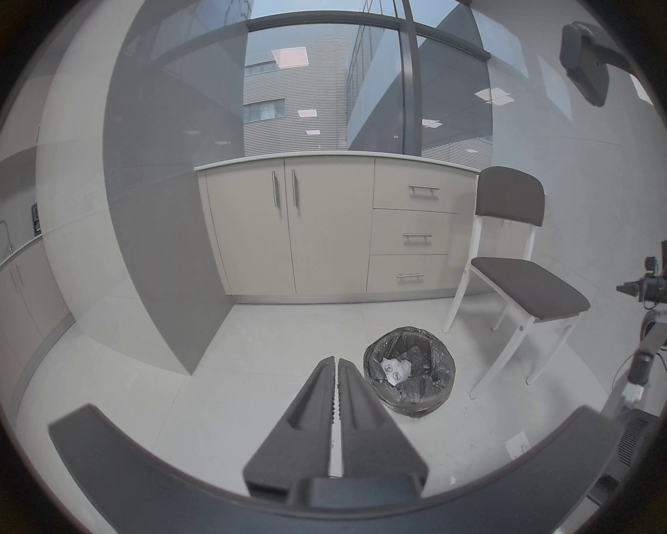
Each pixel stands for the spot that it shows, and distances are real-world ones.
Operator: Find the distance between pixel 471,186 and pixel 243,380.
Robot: Around 135.1 centimetres, point to point.
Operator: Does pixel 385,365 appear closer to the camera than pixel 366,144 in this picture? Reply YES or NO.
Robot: YES.
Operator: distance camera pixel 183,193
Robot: Pixel 183,193 sits about 56.9 centimetres away.
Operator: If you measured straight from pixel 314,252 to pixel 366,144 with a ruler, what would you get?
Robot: approx 93.8 centimetres
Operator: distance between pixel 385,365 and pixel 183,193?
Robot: Approximately 95.9 centimetres.
